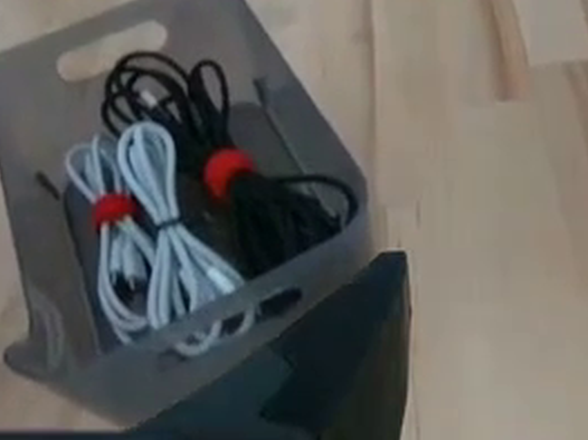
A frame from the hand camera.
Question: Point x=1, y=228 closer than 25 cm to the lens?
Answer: No.

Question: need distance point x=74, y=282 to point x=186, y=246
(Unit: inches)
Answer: 2.9 in.

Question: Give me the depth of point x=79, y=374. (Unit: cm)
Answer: 26.9 cm.

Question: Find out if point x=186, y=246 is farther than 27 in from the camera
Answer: No.

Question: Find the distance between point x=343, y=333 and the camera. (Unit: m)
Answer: 0.078 m.

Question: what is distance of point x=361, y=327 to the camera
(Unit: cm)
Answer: 8.0 cm.

